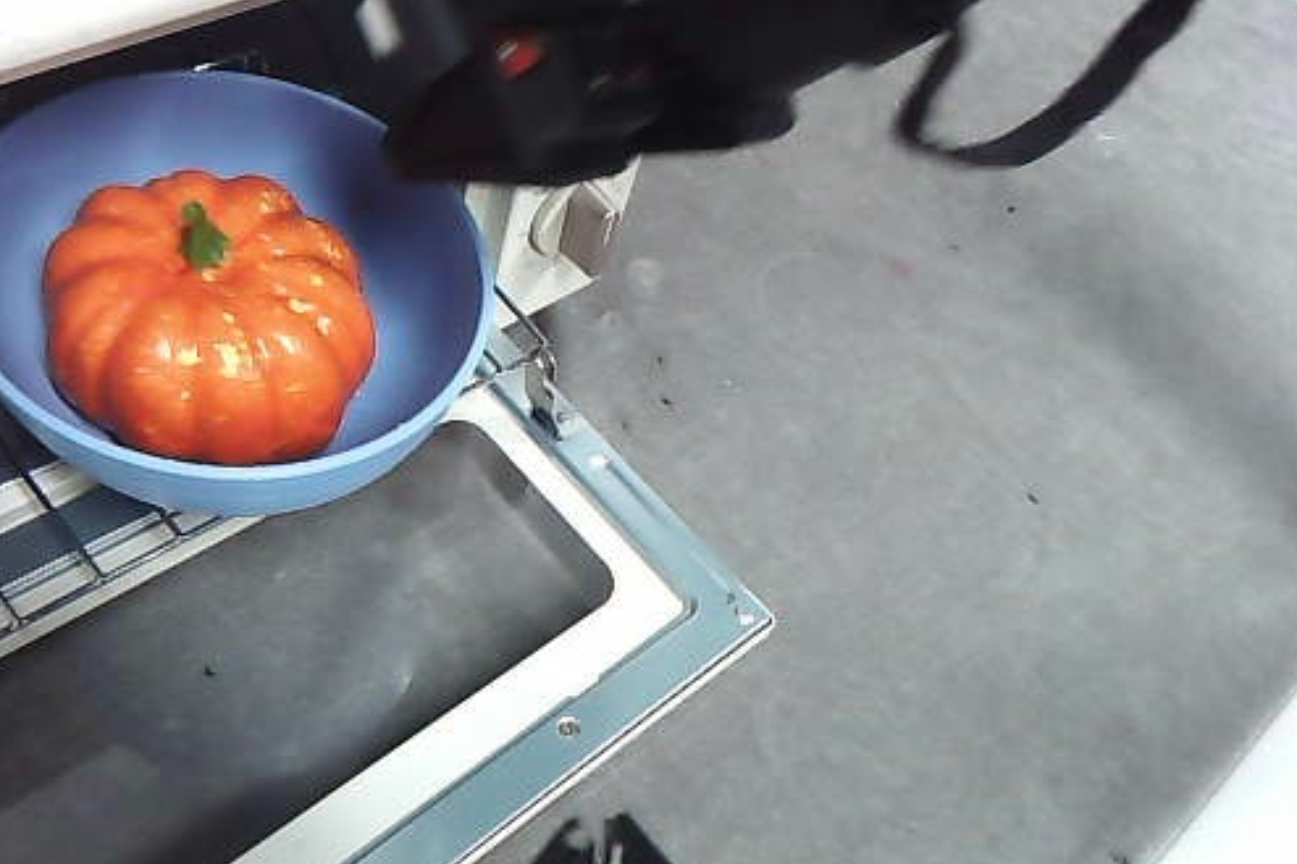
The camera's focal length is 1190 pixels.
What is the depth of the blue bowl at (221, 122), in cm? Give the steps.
Real size ~ 13.5 cm
Opposite edges: (22, 119), (406, 453)
Size in pixels = sqrt((406 - 22)**2 + (453 - 119)**2) = 509 px
Distance from the camera = focal length * real size / size in pixels = 1190 * 13.5 / 509 = 31.6 cm
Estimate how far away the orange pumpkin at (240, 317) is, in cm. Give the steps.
Real size ~ 7.8 cm
Opposite edges: (48, 317), (368, 317)
Size in pixels = 368 - 48 = 320 px
Distance from the camera = focal length * real size / size in pixels = 1190 * 7.8 / 320 = 29.0 cm
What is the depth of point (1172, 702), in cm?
47.6
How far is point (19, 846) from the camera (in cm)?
35.2
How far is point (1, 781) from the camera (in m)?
0.360
